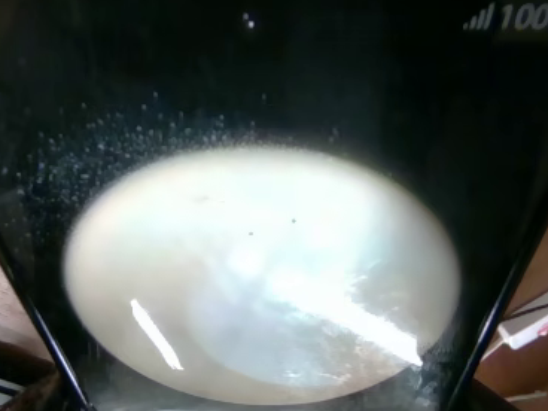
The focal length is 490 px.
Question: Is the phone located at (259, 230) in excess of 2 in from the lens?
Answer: yep

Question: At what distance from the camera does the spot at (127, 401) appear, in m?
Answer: Roughly 0.088 m.

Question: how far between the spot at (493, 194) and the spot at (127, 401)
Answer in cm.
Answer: Around 7.2 cm, point to point.

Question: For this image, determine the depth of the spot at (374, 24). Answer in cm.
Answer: It's roughly 5.2 cm from the lens.

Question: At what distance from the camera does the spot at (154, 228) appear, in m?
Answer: 0.066 m from the camera.

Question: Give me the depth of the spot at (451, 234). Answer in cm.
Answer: I'd estimate 6.6 cm.

